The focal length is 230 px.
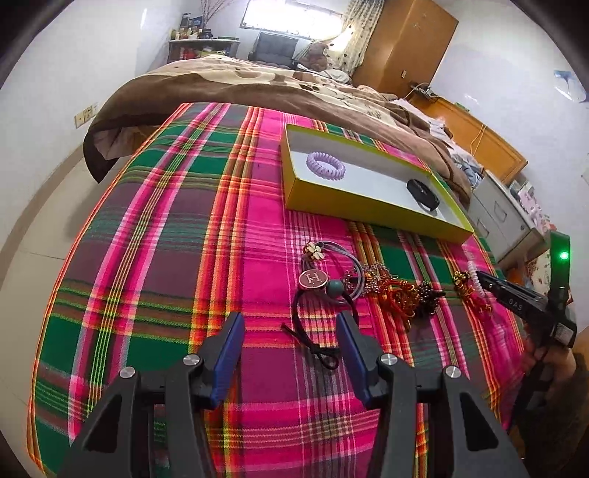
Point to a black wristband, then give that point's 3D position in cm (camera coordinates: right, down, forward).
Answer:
(423, 195), at (20.0, -9.4, 29.3)

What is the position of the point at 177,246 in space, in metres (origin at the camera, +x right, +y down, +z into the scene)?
(-0.085, -0.008, 0.152)

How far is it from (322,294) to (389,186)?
0.753ft

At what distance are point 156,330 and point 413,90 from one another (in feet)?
8.573

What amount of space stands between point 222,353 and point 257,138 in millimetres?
294

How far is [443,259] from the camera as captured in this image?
24.1 centimetres

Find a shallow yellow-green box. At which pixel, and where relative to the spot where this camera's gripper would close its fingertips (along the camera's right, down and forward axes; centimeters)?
[331, 197], offset (3.6, -8.9, 6.6)

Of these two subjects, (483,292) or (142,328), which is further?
(483,292)

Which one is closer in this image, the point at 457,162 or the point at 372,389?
the point at 372,389

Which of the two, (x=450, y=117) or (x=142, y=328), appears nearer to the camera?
(x=142, y=328)

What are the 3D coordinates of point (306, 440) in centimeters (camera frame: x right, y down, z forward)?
(0.8, 10.4, 9.7)

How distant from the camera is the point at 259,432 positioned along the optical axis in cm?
9.5

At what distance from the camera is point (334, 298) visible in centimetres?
15.9

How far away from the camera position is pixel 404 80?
1.561 metres

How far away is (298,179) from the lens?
0.182 meters

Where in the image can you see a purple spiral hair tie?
(325, 166)

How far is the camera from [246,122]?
12.62 inches

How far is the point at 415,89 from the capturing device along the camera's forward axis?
5.066 feet

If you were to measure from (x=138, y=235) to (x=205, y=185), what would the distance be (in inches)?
3.26

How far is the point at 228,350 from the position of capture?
0.285 feet
